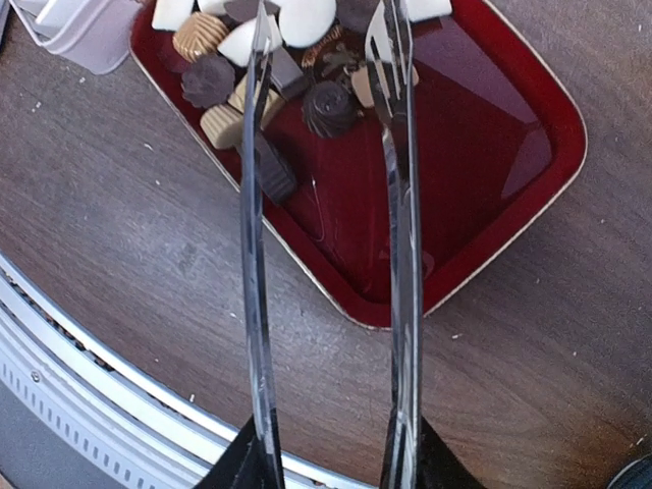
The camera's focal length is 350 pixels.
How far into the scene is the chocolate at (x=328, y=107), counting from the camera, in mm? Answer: Depth: 155 millimetres.
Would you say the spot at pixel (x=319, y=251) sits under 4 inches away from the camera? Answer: no
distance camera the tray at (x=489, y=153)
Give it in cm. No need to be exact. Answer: Looks like 17 centimetres.
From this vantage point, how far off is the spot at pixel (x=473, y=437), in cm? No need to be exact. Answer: Close to 19 centimetres.
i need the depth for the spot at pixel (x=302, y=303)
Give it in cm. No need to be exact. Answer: Maybe 18 centimetres.
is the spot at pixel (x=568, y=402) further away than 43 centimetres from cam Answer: no
